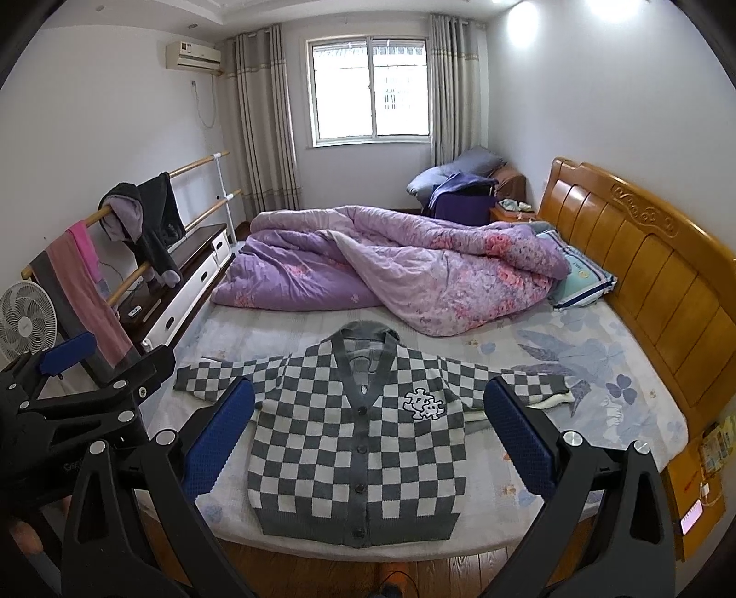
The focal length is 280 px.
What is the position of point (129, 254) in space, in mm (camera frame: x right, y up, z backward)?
(-1626, 318, -1415)

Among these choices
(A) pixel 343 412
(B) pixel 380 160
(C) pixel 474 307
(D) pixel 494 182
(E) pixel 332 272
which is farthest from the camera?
(B) pixel 380 160

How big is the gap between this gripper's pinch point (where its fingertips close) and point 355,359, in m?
0.759

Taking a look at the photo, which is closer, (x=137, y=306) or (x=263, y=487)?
(x=263, y=487)

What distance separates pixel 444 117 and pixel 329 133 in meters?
1.353

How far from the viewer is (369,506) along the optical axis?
0.516m

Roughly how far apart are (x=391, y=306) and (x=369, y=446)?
56.6 centimetres

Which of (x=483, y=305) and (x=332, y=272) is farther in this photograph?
(x=332, y=272)

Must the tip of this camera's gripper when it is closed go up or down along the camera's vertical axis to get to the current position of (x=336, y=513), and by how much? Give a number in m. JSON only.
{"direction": "down", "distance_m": 0.433}

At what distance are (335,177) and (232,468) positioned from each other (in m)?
3.127

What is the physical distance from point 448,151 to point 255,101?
2.271 meters

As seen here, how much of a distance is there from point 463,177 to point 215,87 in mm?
2945

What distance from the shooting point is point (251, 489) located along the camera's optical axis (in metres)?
0.525

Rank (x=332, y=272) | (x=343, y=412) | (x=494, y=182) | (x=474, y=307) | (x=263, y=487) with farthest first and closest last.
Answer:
1. (x=494, y=182)
2. (x=332, y=272)
3. (x=474, y=307)
4. (x=343, y=412)
5. (x=263, y=487)

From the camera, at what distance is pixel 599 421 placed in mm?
627

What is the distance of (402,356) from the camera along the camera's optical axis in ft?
2.890

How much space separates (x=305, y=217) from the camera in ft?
4.992

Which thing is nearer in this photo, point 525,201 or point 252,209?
point 525,201

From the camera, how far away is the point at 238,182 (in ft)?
9.922

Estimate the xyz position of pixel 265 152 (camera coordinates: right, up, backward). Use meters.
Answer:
(-1.199, 1.734, -2.846)

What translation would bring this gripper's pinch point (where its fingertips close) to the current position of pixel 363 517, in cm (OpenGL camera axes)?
(-1.3, -43.8, -36.4)

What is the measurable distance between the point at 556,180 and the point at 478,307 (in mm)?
1304

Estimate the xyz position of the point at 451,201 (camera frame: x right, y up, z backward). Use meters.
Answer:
(0.681, 0.814, -2.180)

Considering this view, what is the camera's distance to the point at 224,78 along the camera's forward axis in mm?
2217

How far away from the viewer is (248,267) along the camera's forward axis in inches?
49.29

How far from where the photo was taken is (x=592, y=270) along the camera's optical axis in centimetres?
108.5

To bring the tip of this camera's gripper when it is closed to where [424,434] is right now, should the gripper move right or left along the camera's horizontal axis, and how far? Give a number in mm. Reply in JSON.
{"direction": "right", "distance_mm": 143}
